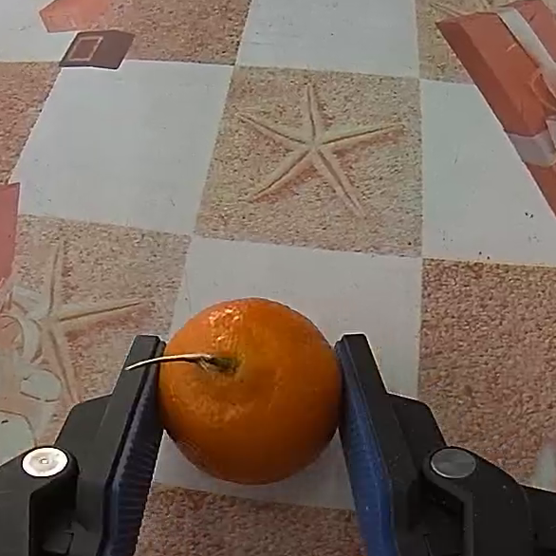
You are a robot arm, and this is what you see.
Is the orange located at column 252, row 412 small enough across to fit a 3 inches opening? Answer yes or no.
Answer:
yes
